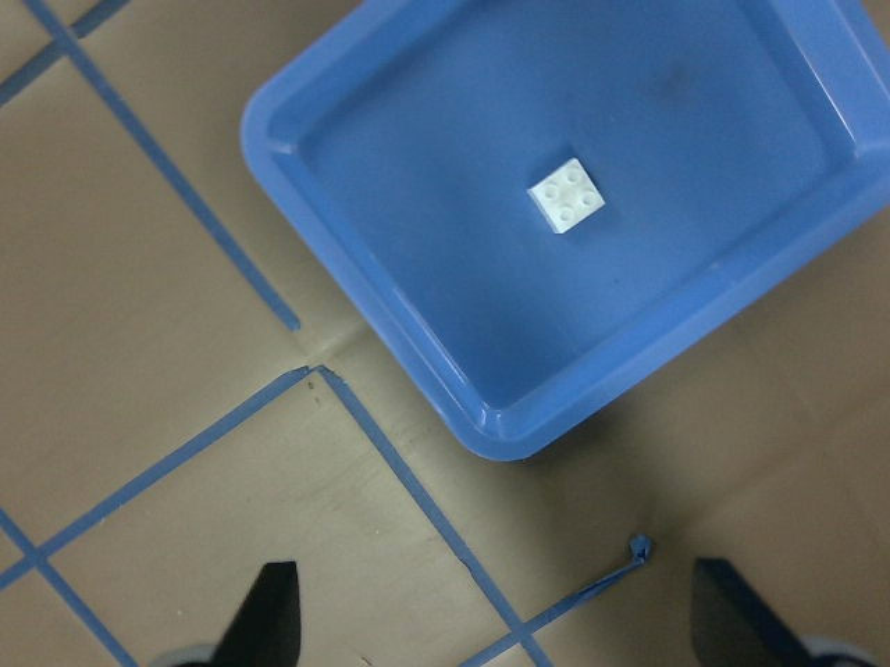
The straight-line distance between the gripper tips and the blue tray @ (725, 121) is 13.6 inches.
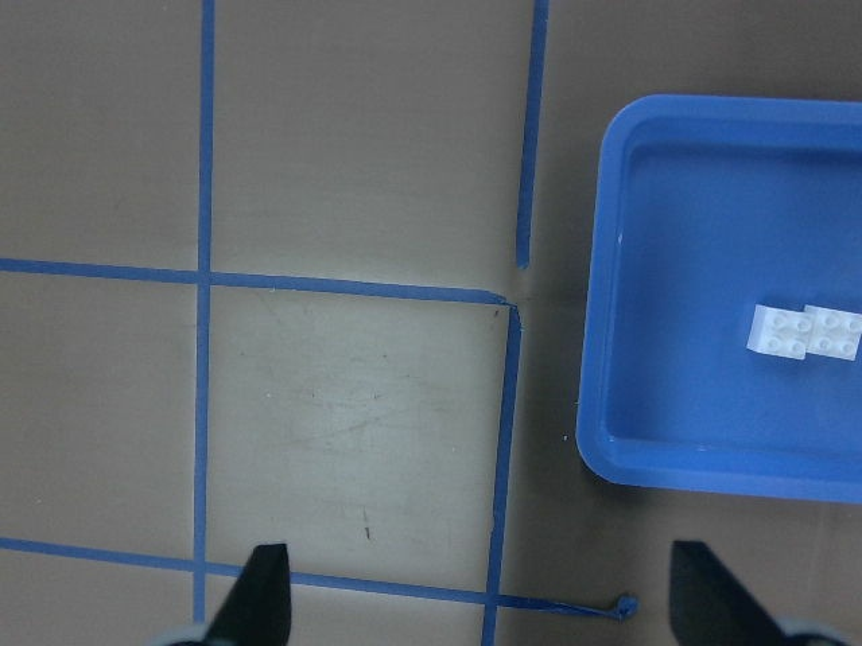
The straight-line distance between the gripper tips and the blue tray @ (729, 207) is 14.5 inches.
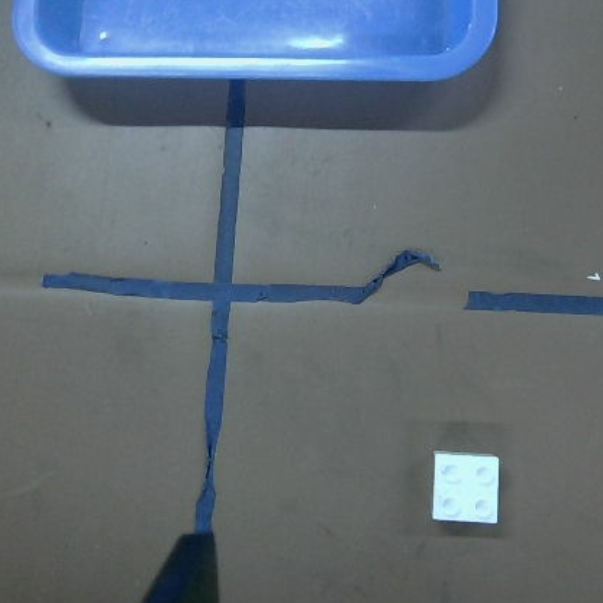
The straight-line distance between the gripper tips and the blue tray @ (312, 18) is 12.8 inches.
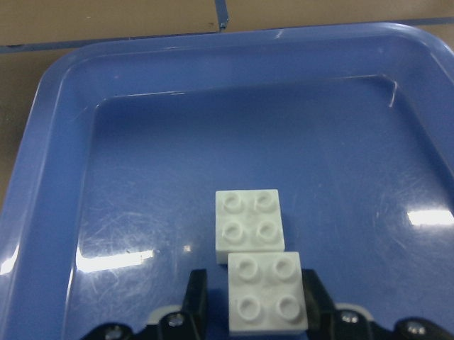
The straight-line distance between the gripper tips and the blue tray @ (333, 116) is 5.0 inches.
